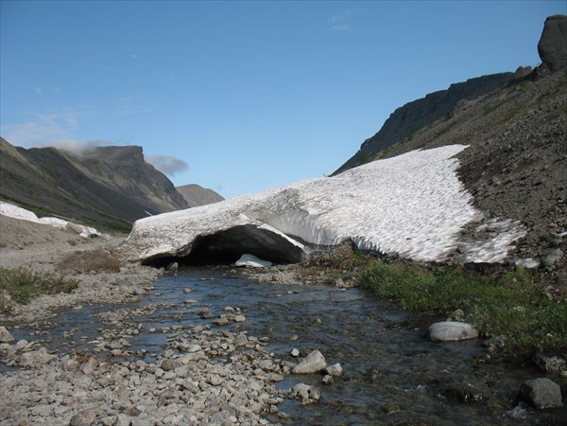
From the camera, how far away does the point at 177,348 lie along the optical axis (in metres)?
9.78

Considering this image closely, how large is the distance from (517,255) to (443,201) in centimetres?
869

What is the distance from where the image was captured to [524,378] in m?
7.62

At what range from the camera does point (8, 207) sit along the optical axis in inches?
1884

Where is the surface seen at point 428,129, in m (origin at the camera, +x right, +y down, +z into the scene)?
(19.93, -11.49, 63.09)

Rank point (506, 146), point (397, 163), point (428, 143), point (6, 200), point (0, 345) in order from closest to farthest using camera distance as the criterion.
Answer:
point (0, 345), point (506, 146), point (397, 163), point (428, 143), point (6, 200)

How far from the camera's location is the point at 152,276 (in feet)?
70.2

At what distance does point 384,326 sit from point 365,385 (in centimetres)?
373

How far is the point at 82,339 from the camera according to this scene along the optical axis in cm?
1063

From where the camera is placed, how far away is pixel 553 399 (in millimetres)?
6652

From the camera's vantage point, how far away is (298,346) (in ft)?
32.9

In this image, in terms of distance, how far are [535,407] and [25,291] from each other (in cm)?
1456

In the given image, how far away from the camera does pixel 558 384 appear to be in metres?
7.25

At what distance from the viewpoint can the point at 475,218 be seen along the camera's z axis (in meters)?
17.7

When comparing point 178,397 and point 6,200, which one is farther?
point 6,200

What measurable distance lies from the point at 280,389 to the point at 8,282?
1226 centimetres

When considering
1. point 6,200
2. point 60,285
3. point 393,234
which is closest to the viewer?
point 60,285

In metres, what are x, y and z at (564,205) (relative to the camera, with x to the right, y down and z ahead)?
(9.22, -0.23, 15.05)

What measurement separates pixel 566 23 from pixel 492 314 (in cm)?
6567

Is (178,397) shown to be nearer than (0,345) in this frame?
Yes

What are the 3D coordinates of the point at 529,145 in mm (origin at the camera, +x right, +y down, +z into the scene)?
(12260, -3365, 22875)

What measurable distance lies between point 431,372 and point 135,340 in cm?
645

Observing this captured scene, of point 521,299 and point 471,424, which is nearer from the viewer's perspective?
point 471,424
